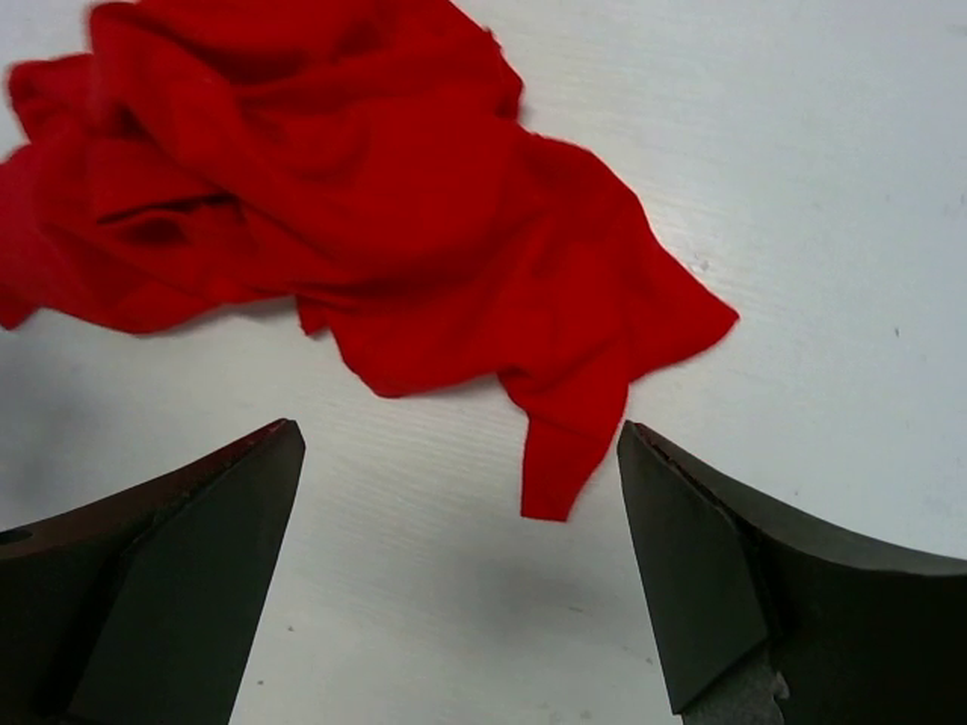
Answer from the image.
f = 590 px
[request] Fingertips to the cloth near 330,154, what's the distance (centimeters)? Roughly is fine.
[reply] 13
